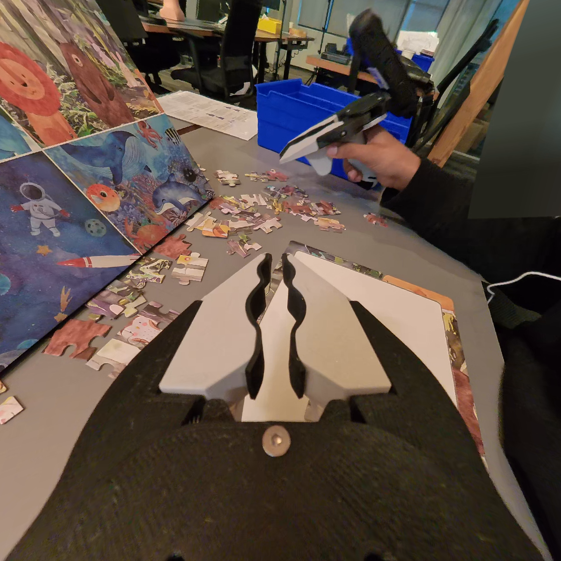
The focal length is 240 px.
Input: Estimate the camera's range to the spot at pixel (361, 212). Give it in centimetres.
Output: About 40 centimetres
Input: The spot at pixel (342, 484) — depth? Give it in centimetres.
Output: About 4 centimetres
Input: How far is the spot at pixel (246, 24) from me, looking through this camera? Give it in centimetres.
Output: About 170 centimetres
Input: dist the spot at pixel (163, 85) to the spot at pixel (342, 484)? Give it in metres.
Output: About 3.63 metres
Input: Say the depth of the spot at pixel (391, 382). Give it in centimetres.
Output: About 7 centimetres
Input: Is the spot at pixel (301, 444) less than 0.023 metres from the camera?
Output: No
